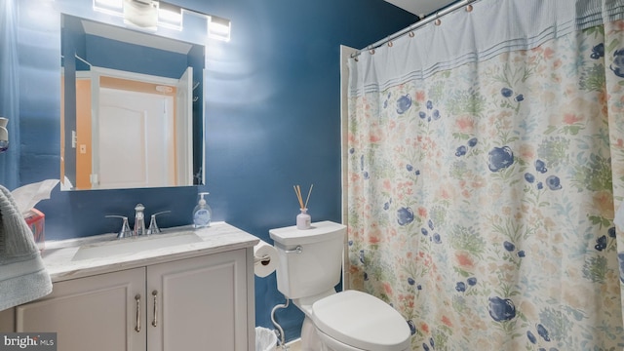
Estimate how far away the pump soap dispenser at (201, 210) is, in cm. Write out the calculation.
Edge pixels: (202, 192), (202, 228)
Actual size ≈ 18.1 cm
Size in the image = 228 − 192 = 36 px
Focal length ≈ 280 px
Depth = focal length × actual size ÷ size in the image = 280 × 18.1 ÷ 36 = 140.8 cm
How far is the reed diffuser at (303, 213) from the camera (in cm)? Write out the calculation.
Edge pixels: (299, 185), (299, 229)
Actual size ≈ 26.8 cm
Size in the image = 229 − 185 = 44 px
Depth = focal length × actual size ÷ size in the image = 280 × 26.8 ÷ 44 = 170.5 cm
